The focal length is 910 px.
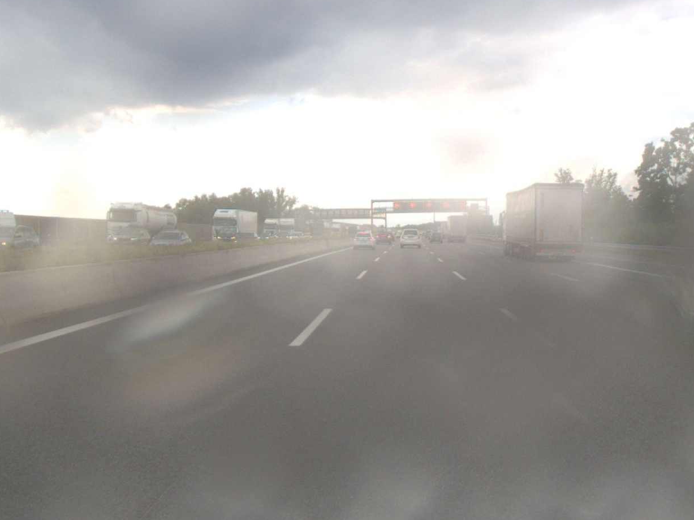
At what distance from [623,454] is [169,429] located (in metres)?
3.46

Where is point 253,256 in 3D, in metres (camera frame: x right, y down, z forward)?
(-3.95, -0.12, 39.50)

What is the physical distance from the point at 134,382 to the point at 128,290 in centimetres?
1229

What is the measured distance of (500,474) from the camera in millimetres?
5819

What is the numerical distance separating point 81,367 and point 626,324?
8.87m

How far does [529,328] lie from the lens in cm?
1432

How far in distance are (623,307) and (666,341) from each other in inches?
238

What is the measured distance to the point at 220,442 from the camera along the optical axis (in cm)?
672

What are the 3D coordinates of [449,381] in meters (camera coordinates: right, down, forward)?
(1.03, 1.17, 9.17)

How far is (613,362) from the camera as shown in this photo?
34.3ft

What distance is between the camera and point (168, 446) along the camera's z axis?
6664 mm

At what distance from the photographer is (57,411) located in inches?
313

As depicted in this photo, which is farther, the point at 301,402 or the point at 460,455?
the point at 301,402

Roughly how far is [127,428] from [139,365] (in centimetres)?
344

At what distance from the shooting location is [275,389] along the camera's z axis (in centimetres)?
902

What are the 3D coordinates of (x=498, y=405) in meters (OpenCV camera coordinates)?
(1.34, 1.23, 8.04)

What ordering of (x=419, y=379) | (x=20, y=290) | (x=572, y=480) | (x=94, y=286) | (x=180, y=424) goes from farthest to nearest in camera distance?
(x=94, y=286)
(x=20, y=290)
(x=419, y=379)
(x=180, y=424)
(x=572, y=480)

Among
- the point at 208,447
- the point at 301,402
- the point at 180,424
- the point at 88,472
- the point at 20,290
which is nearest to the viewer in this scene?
the point at 88,472

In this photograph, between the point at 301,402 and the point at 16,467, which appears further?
the point at 301,402

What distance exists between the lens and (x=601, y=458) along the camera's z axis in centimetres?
614

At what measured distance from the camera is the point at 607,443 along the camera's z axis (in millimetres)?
6521

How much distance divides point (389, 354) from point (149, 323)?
5547mm

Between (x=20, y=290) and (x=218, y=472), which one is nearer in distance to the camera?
(x=218, y=472)
